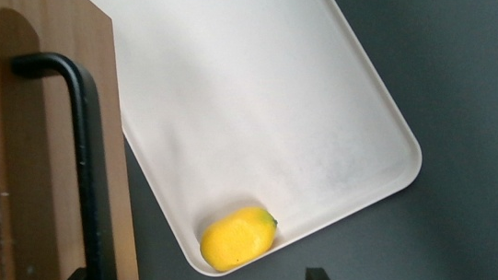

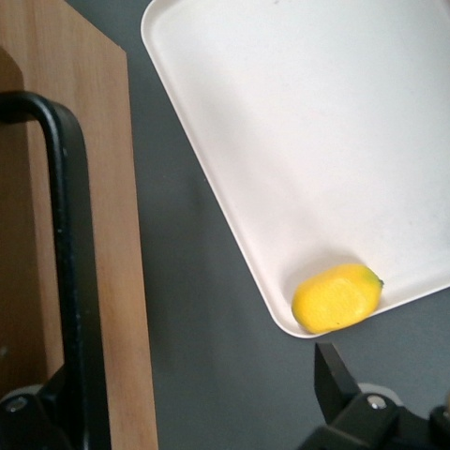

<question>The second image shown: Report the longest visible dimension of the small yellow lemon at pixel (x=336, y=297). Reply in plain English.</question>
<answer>close to 8.3 cm</answer>
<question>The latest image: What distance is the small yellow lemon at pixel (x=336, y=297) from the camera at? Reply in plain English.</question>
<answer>Close to 31.5 cm.</answer>
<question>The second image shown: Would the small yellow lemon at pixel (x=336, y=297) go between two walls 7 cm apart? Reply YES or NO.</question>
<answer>YES</answer>
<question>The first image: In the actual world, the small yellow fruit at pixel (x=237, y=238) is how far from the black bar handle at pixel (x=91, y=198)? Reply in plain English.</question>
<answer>Roughly 23.7 cm in a straight line.</answer>
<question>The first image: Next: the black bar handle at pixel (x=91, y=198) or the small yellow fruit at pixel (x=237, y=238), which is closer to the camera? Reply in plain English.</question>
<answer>The black bar handle is nearer the lens.</answer>
